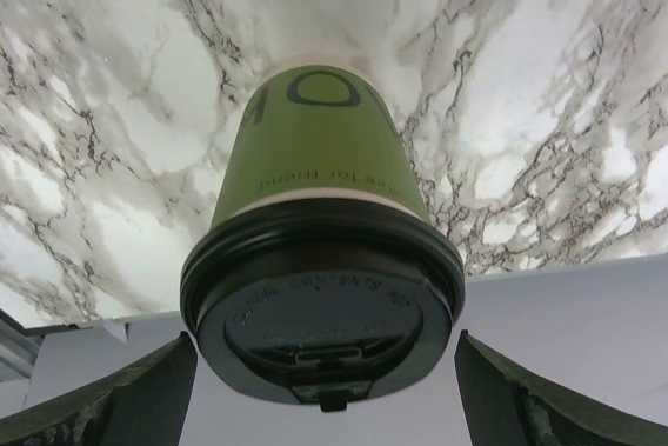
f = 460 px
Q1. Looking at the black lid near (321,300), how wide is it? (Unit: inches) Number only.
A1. 3.3

